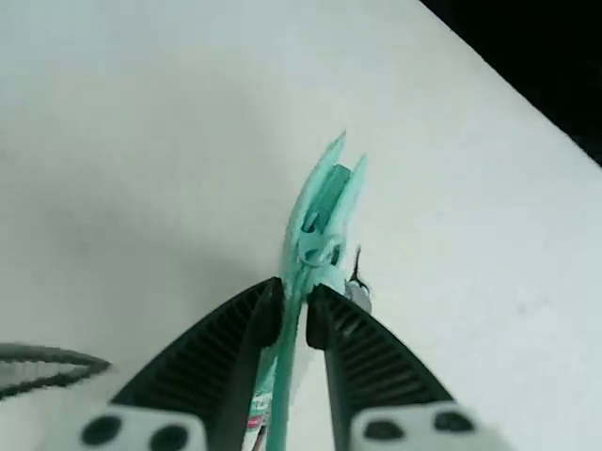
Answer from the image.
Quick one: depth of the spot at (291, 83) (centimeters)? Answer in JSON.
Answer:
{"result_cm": 32.2}
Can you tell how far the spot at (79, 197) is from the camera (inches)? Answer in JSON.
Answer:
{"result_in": 11.6}
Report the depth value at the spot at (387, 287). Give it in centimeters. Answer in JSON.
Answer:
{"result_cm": 31.2}
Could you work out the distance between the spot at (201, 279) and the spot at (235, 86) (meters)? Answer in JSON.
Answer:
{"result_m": 0.144}
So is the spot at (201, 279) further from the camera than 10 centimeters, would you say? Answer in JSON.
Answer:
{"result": true}
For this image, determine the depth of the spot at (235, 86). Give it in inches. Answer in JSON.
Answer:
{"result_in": 12.5}
